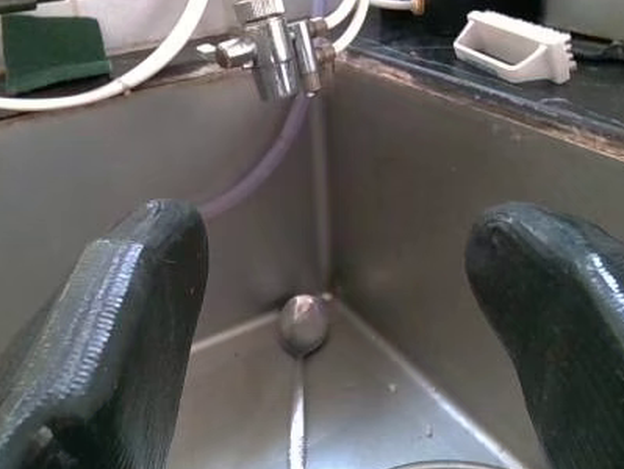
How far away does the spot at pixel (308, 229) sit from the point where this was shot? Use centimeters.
50.3
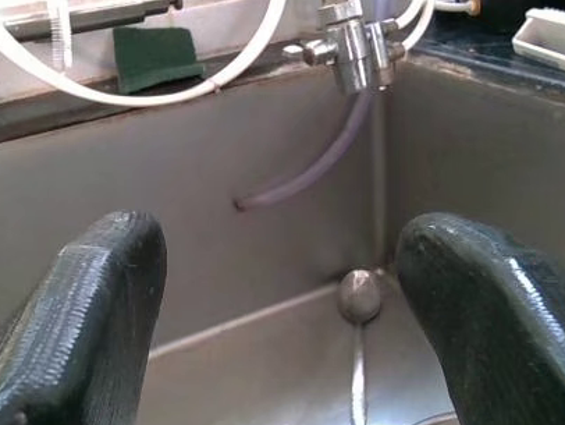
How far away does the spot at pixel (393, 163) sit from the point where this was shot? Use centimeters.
47.7
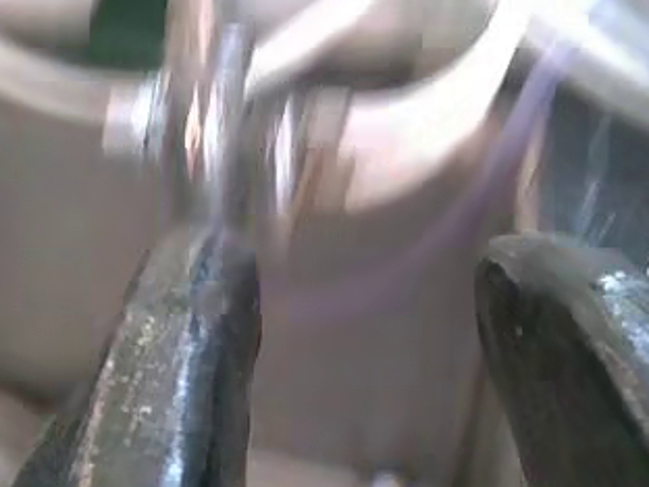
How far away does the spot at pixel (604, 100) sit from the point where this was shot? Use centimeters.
30.2
